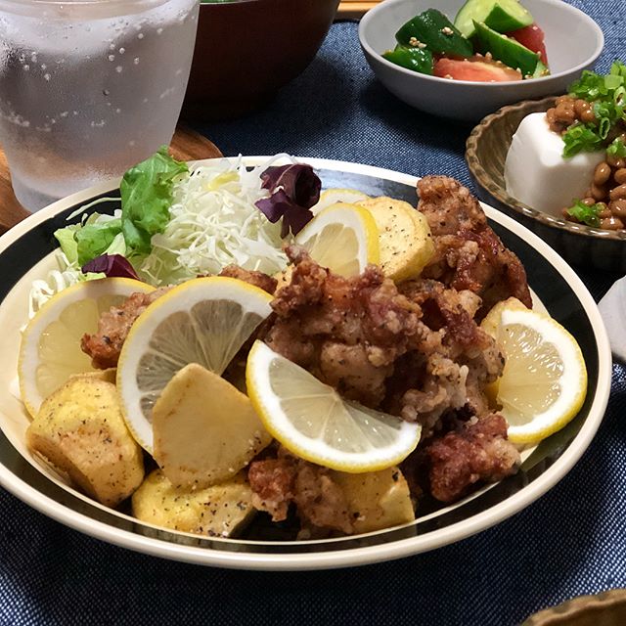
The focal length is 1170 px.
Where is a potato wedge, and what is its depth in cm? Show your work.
Pixel: (88, 439)
Edge pixels: (57, 389), (126, 497)
Size in pixels = √((126 − 57)² + (497 − 389)²) = 128 px
True size ≈ 4.2 cm
Depth = focal length × true size / size in pixels = 1170 × 4.2 / 128 = 38.4 cm
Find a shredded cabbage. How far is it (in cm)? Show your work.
Pixel: (187, 233)
Edge pixels: (32, 284), (292, 160)
Size in pixels = √((292 − 32)² + (284 − 160)²) = 288 px
True size ≈ 12.0 cm
Depth = focal length × true size / size in pixels = 1170 × 12.0 / 288 = 48.8 cm
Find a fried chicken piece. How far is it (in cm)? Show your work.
Pixel: (343, 327)
Edge pixels: (277, 291), (400, 354)
Size in pixels = √((400 − 277)² + (354 − 291)²) = 138 px
True size ≈ 4.5 cm
Depth = focal length × true size / size in pixels = 1170 × 4.5 / 138 = 38.2 cm
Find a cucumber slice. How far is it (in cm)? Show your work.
Pixel: (435, 34)
Edge pixels: (403, 24), (472, 48)
Size in pixels = √((472 − 403)² + (48 − 24)²) = 73 px
True size ≈ 4.2 cm
Depth = focal length × true size / size in pixels = 1170 × 4.2 / 73 = 67.3 cm
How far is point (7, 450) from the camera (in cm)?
38.5
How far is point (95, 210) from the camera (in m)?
0.501
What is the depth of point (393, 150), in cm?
63.6
